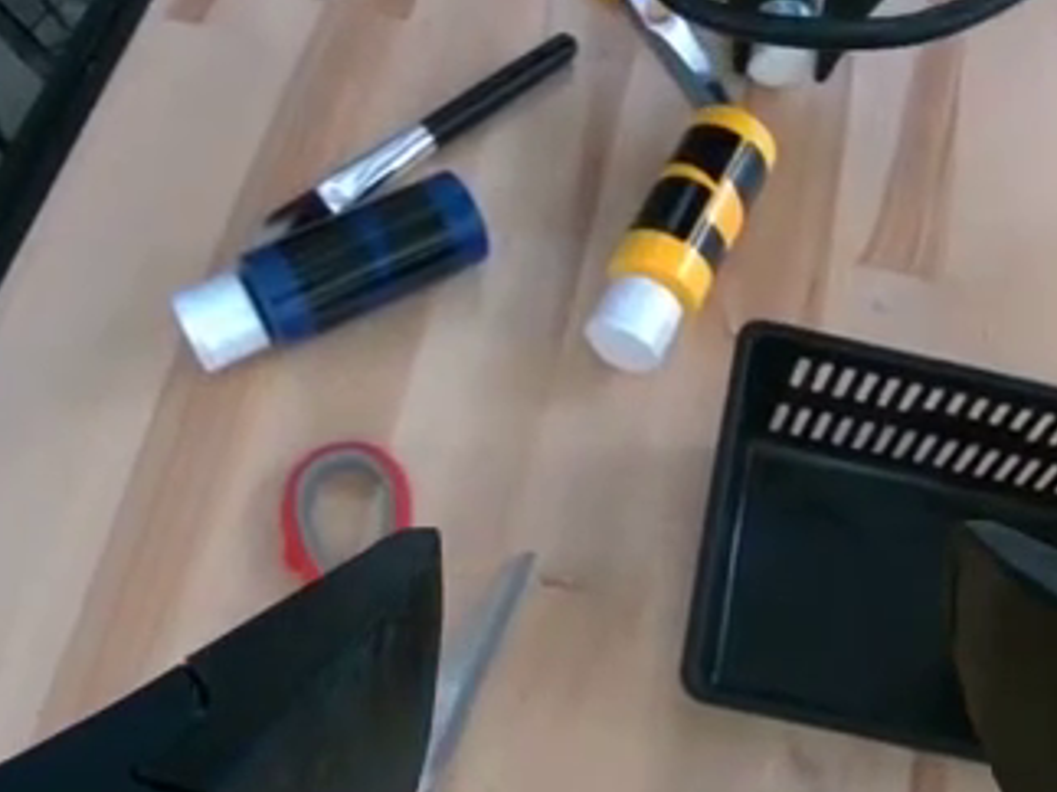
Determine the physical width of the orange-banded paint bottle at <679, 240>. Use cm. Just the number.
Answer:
3.1
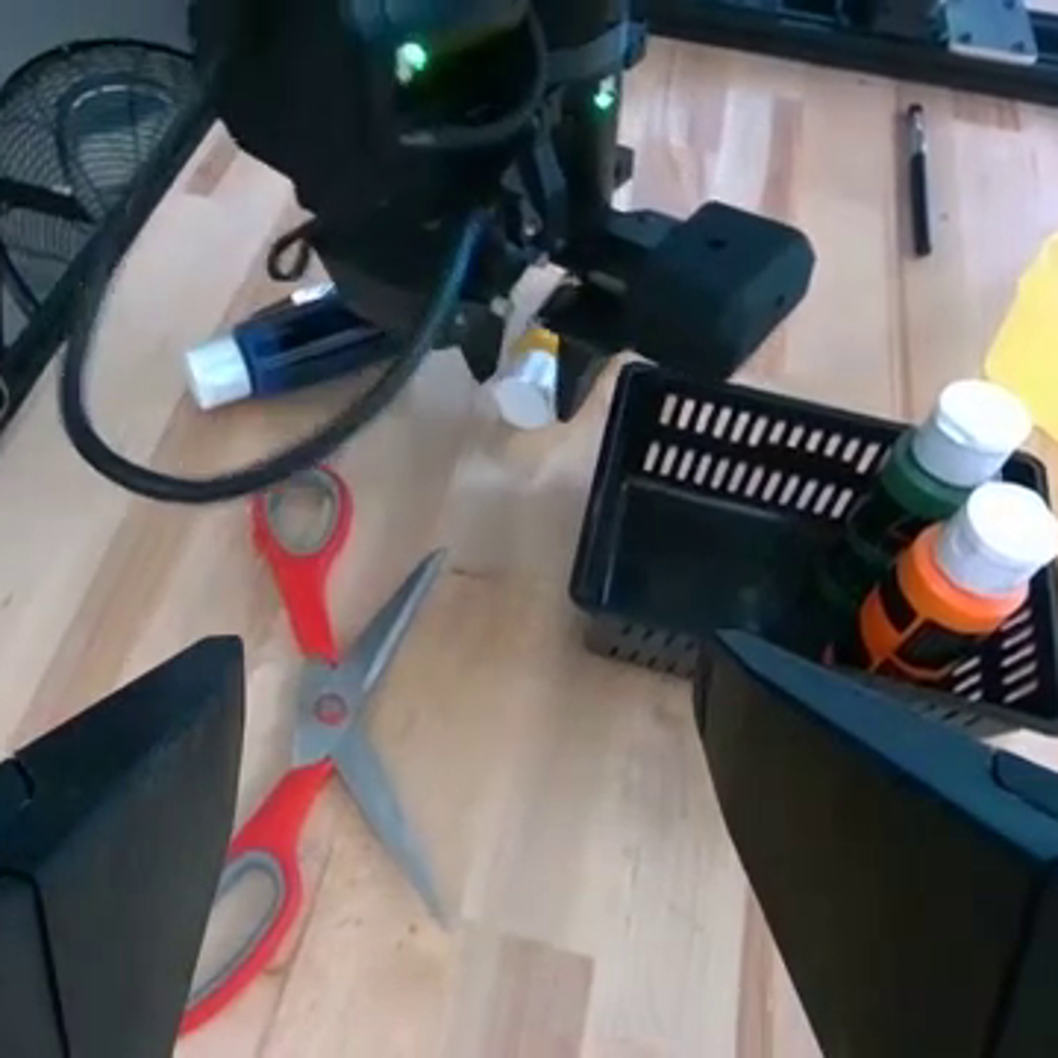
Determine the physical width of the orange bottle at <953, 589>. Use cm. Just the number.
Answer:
3.3
